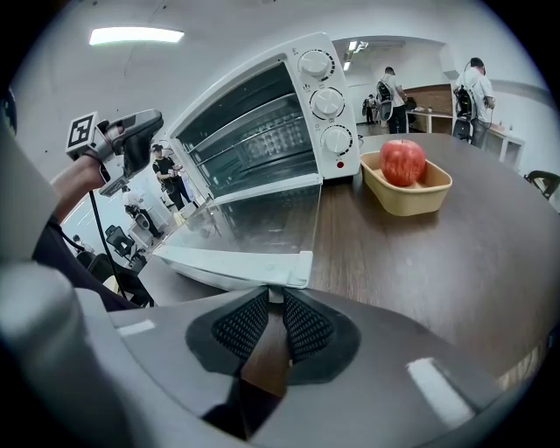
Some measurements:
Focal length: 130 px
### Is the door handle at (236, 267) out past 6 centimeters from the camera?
yes

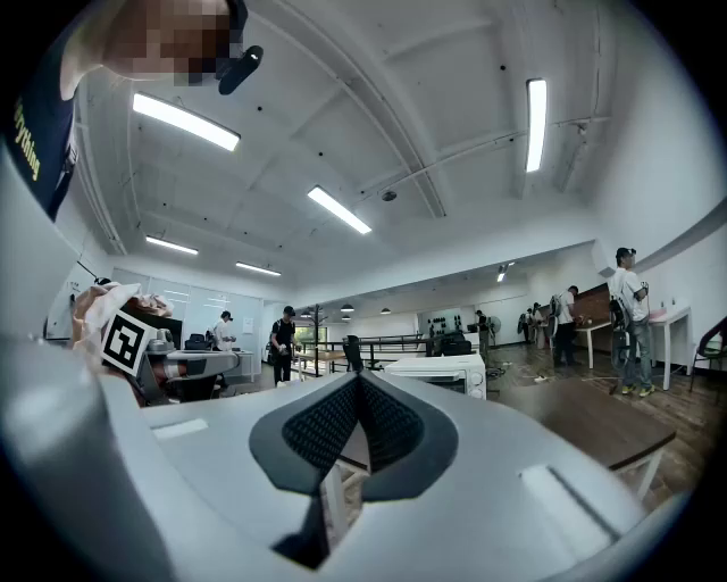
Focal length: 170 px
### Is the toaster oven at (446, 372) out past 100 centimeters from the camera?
no

